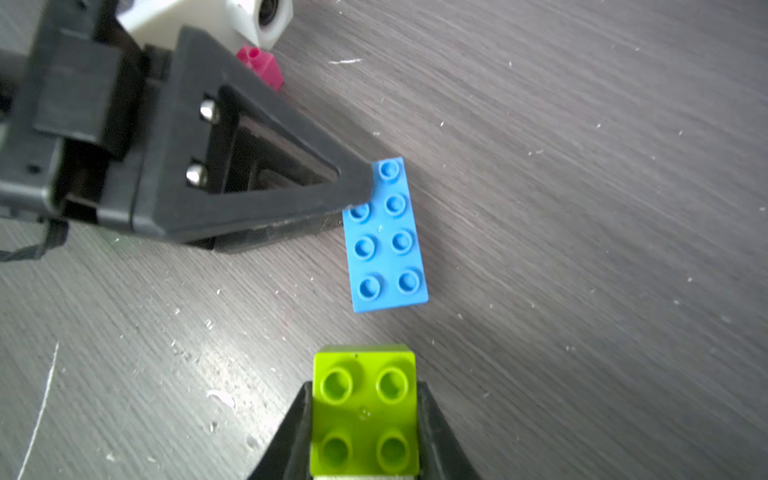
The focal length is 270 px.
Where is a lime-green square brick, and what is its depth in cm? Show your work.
Location: (364, 379)
Edges: (313, 410), (416, 410)
Size in the image = 416 - 313 = 103 px
Real size: about 3.2 cm
Depth = focal length * real size / size in the image = 270 * 3.2 / 103 = 8.4 cm
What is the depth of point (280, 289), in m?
0.15
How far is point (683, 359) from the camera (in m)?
0.13
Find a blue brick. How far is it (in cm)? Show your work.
Location: (388, 282)
Edges: (373, 188), (391, 307)
Size in the image = sqrt((391 - 373)^2 + (307 - 188)^2) = 120 px
Real size: about 5.0 cm
Depth = focal length * real size / size in the image = 270 * 5.0 / 120 = 11.2 cm
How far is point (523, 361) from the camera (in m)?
0.13
